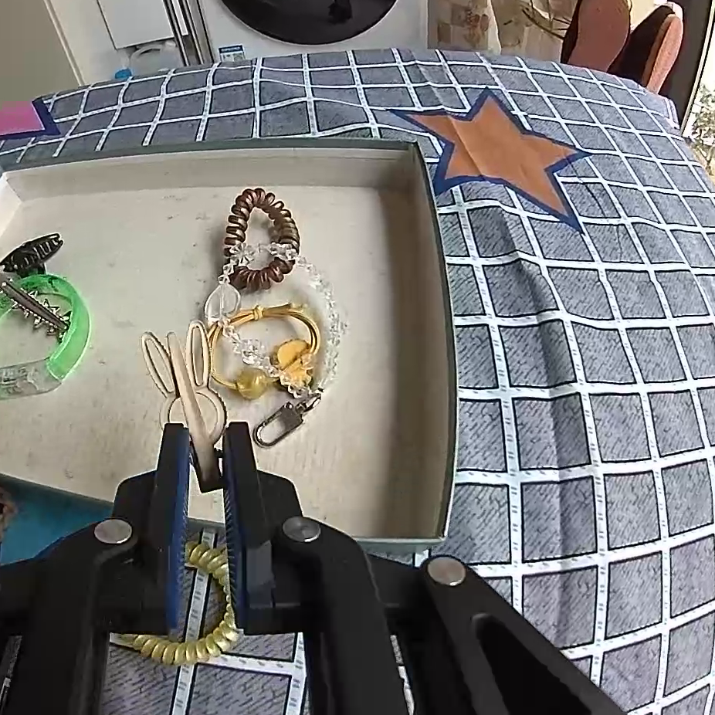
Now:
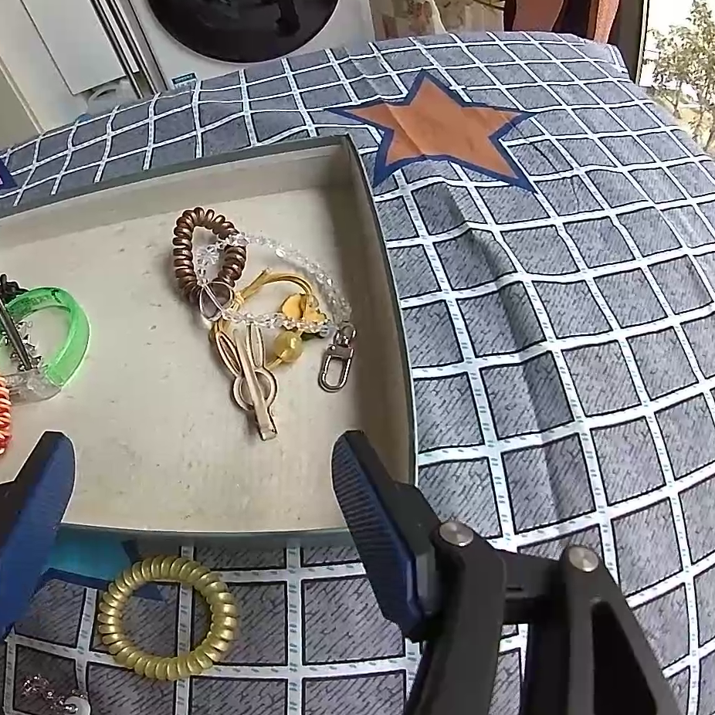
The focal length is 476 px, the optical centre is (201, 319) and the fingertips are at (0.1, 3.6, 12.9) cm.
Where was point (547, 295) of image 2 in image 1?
[583, 337]
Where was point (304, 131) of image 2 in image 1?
[367, 129]
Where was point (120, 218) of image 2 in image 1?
[170, 184]
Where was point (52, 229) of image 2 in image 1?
[96, 185]
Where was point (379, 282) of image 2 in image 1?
[431, 293]
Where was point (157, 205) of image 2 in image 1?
[210, 178]
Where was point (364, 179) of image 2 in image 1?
[428, 189]
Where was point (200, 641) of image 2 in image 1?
[212, 629]
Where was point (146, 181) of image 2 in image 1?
[202, 152]
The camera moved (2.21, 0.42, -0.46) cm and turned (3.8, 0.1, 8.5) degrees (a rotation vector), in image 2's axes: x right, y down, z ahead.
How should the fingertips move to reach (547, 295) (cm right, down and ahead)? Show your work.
In image 1: (583, 337)
Lens distortion: too large to triangulate
Depth: about 18.1 cm
Right of the camera: about 16.4 cm
Down from the camera: about -1.1 cm
From the fingertips = (right, down, depth) - fingertips = (16.4, -1.1, 18.1) - (0.1, 3.6, 12.9) = (16.3, -4.7, 5.2) cm
Between the fingers? no
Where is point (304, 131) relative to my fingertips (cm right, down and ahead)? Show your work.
In image 1: (367, 129)
Lens distortion: too large to triangulate
Depth: about 30.4 cm
Right of the camera: about 7.1 cm
Down from the camera: about -12.9 cm
From the fingertips = (right, down, depth) - fingertips = (7.1, -12.9, 30.4) - (0.1, 3.6, 12.9) = (7.0, -16.5, 17.5) cm
Between the fingers? no
